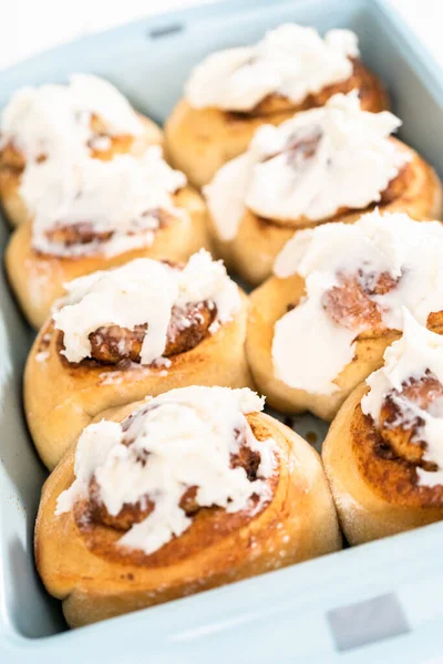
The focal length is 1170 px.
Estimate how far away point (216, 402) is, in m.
0.39
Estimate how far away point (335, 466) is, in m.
0.40
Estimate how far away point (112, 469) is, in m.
0.38
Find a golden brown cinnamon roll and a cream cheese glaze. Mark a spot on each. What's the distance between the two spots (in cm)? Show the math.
Golden brown cinnamon roll: at (177, 504), depth: about 36.9 cm
Cream cheese glaze: at (173, 462), depth: about 37.2 cm
Gap across the image: about 1.3 cm
Depth gap = 37.2 - 36.9 = 0.3 cm
Total distance = sqrt(gap across the image^2 + depth gap^2) = sqrt(1.3^2 + 0.3^2) = 1.3 cm
